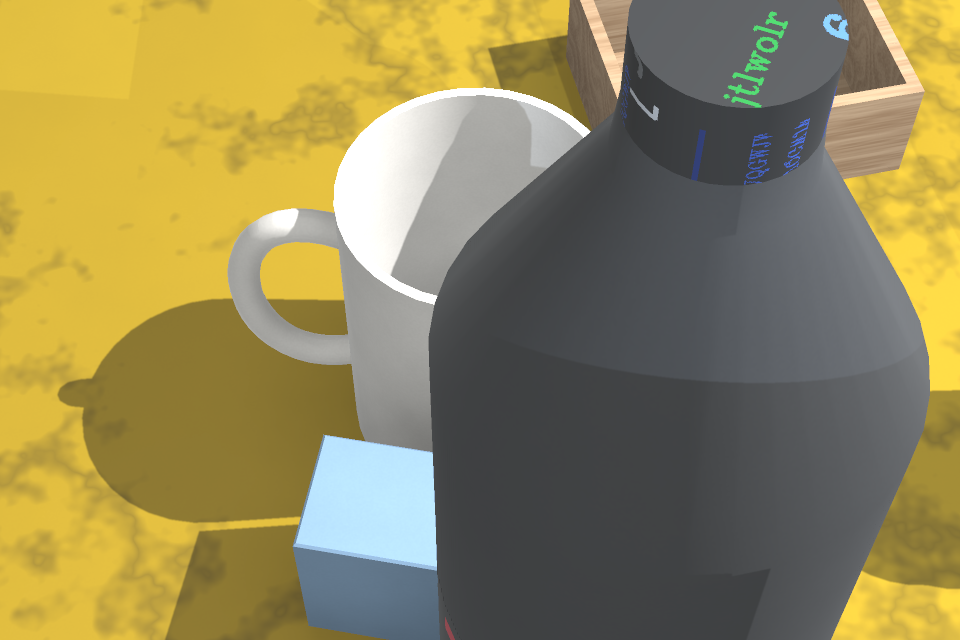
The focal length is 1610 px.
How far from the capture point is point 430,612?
47.7 cm

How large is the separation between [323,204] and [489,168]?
0.110m

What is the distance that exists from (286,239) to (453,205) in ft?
0.228

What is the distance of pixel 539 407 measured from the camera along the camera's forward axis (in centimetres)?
25.6

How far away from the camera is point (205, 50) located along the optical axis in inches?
25.38

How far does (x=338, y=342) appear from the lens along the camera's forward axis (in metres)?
0.527

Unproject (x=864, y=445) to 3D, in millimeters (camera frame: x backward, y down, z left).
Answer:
(-259, 20, -62)

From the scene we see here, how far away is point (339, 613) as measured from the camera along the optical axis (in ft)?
1.608

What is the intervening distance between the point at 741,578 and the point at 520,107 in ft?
0.811

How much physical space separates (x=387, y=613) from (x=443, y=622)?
0.444ft

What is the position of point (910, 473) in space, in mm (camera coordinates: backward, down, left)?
(-535, 51, -143)

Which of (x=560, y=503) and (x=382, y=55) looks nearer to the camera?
(x=560, y=503)

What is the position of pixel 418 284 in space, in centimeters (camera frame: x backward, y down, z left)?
(-55.1, -1.2, 2.1)

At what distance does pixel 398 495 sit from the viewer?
1.530 ft

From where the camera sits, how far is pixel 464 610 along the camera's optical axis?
32.0cm

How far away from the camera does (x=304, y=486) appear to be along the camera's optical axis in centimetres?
53.1

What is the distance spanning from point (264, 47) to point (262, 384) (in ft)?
0.527

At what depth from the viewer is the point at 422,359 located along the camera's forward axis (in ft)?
1.517

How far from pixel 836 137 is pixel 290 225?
0.723 ft

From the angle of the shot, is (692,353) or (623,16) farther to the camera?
(623,16)
